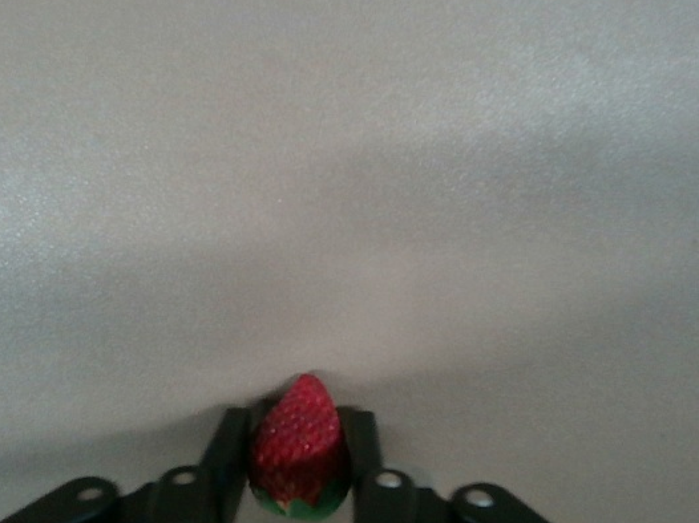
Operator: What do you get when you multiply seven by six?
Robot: Seven times six is forty-two.
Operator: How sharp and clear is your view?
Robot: Somewhat grainy and soft
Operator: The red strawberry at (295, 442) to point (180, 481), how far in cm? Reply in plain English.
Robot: Roughly 3.4 centimeters.
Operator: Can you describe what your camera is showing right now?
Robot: A red strawberry with a green leafy end sits between the black fingers of my gripper, in front of a plain greyish surface.
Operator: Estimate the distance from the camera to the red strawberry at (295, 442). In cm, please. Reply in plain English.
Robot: About 13.8 centimeters.
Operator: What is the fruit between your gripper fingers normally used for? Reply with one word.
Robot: Eating
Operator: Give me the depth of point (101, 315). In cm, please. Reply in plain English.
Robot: It's 15.3 centimeters away.
